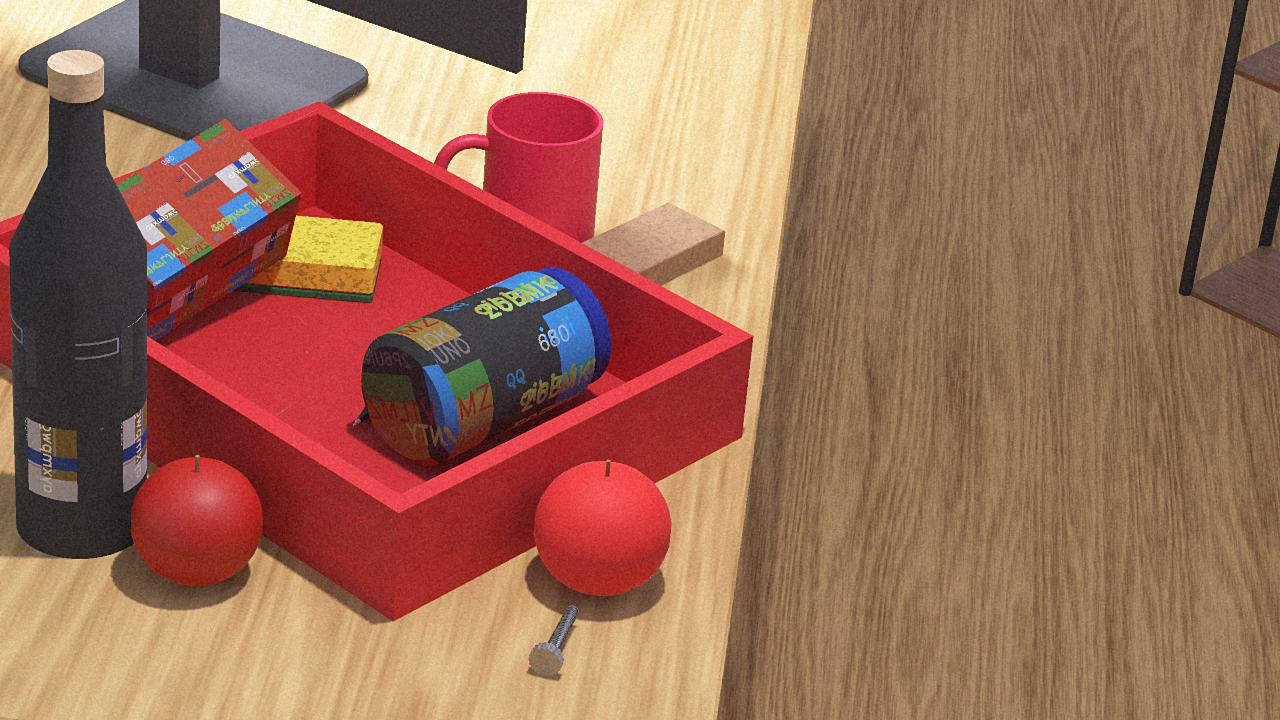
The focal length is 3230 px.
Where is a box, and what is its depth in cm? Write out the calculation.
Position in the image: (208, 222)
Opposite edges: (157, 160), (238, 286)
Apparent size = sqrt((238 - 157)^2 + (286 - 160)^2) = 150 px
Physical size ≈ 9.8 cm
Depth = focal length * physical size / apparent size = 3230 * 9.8 / 150 = 211.0 cm
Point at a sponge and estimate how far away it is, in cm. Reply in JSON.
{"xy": [325, 262], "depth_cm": 212.0}
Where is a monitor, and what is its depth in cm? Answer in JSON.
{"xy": [254, 65], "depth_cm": 240.1}
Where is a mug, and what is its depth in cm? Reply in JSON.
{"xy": [541, 158], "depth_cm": 216.0}
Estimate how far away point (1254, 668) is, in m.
3.117
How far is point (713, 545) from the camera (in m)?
1.932
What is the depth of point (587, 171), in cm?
218.1
